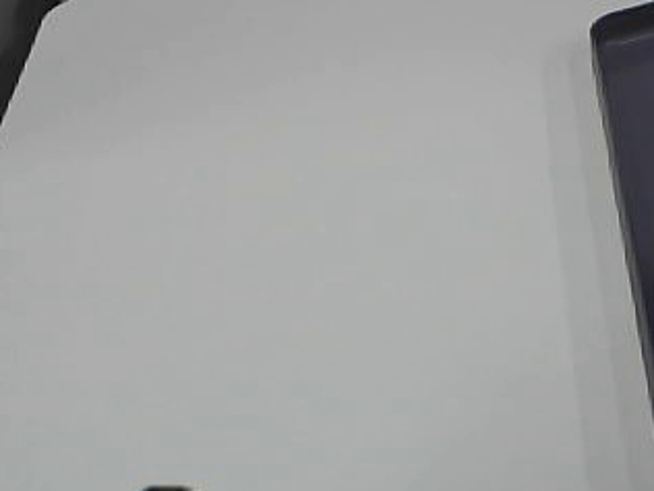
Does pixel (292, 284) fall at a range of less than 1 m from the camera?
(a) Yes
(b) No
(a) Yes
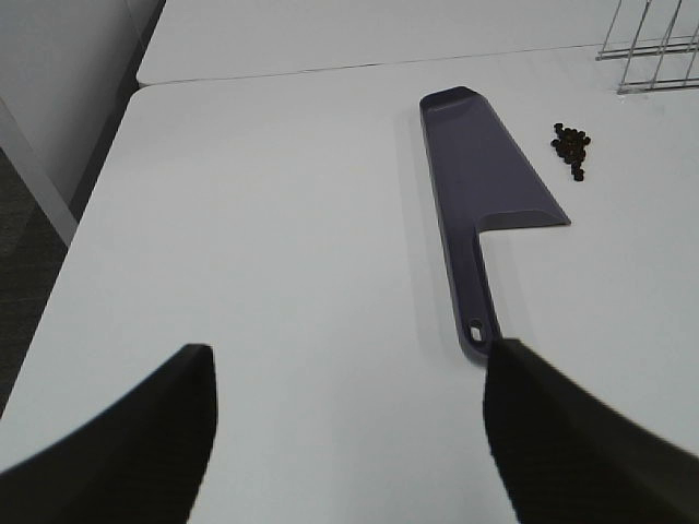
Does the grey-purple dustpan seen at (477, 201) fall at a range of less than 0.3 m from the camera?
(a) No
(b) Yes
(a) No
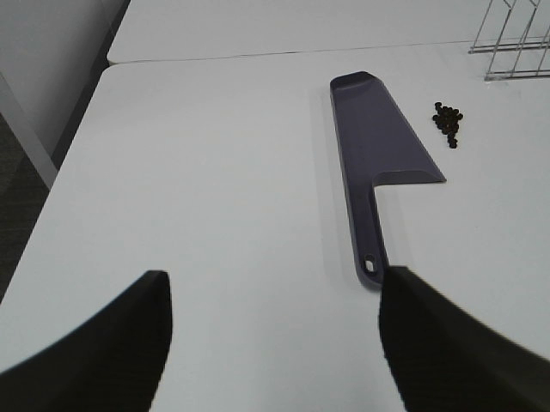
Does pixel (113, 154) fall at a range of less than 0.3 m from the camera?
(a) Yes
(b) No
(b) No
